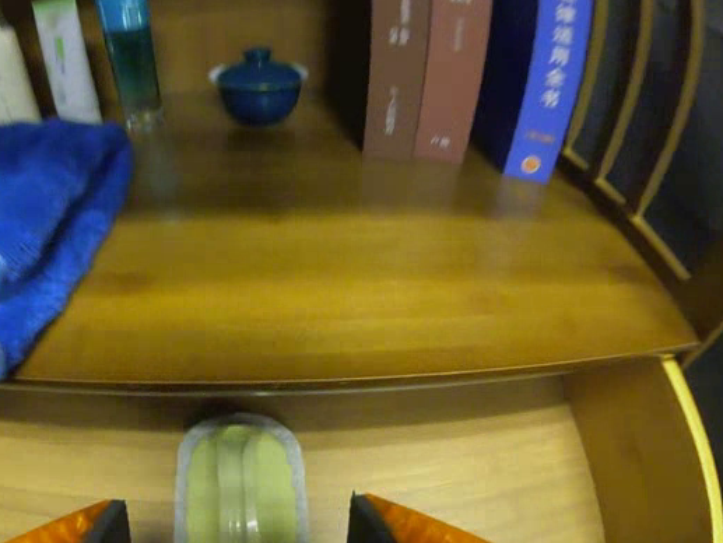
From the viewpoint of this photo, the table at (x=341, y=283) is 215 mm away.
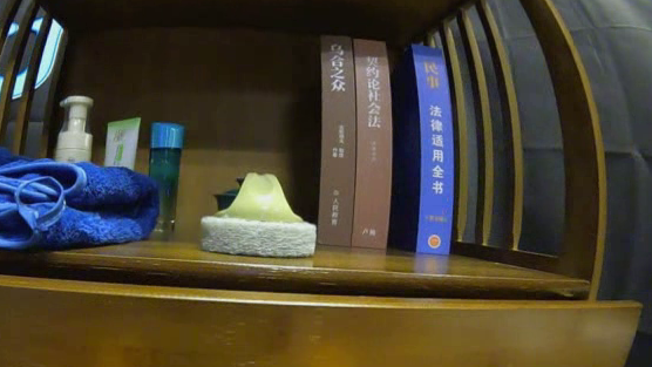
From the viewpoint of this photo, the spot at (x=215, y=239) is 214 mm away.
